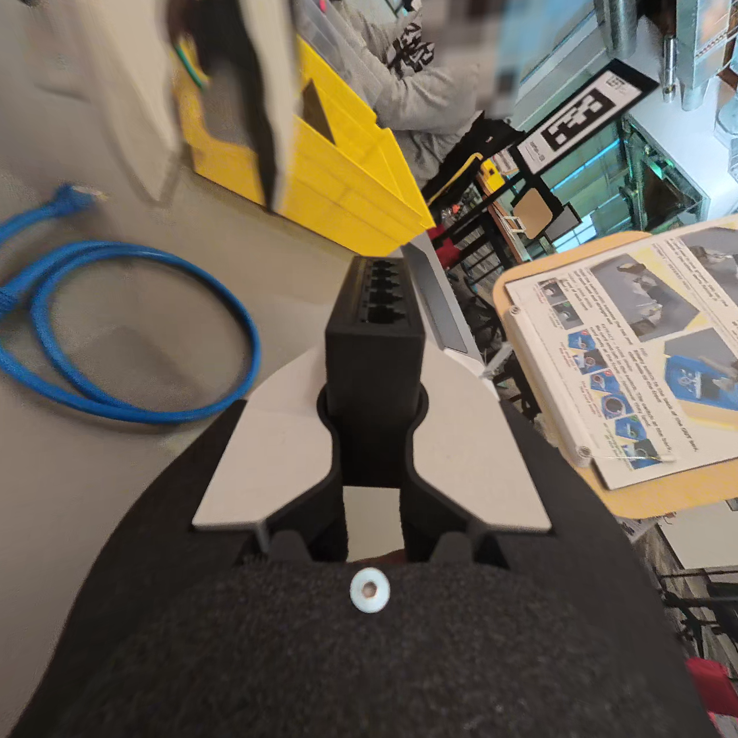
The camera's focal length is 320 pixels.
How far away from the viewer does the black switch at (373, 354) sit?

The camera depth at the black switch at (373, 354) is 77 millimeters.

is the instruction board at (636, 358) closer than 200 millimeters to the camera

No

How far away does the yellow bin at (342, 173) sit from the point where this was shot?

Measured from the camera, the yellow bin at (342, 173) is 332 millimeters away.

